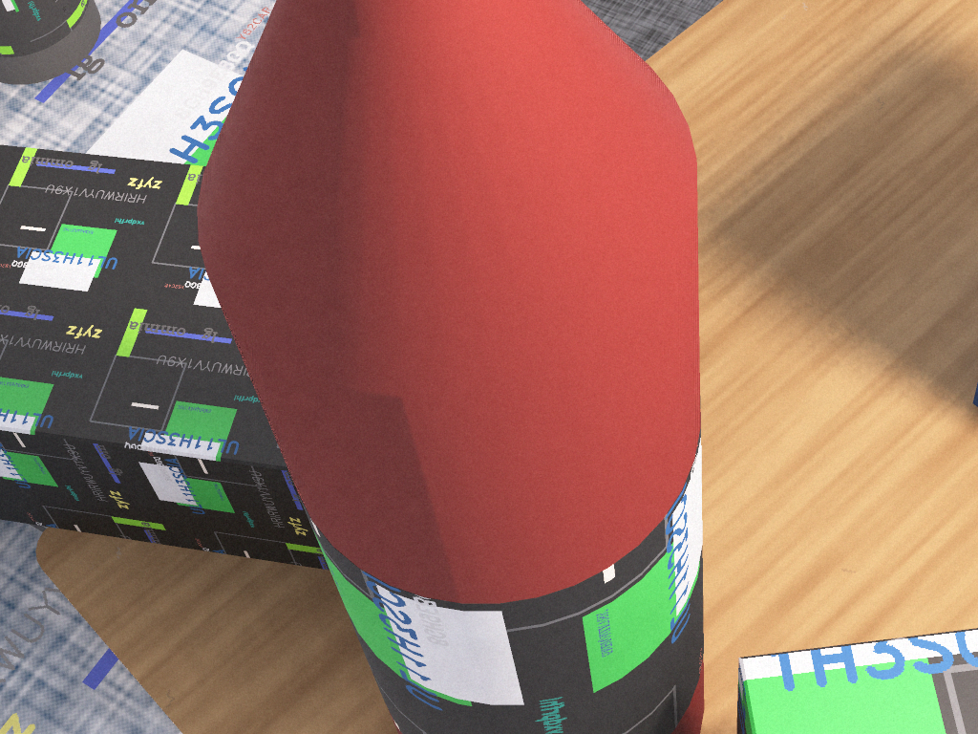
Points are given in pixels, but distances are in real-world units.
The distance of point 5,442 from point 223,200 is about 9 inches.
The distance of point 492,635 from point 86,160 is about 10 inches.
The distance of point 345,418 from point 203,419 is about 8 inches.
The distance between the lens and point 86,160 is 21 inches.
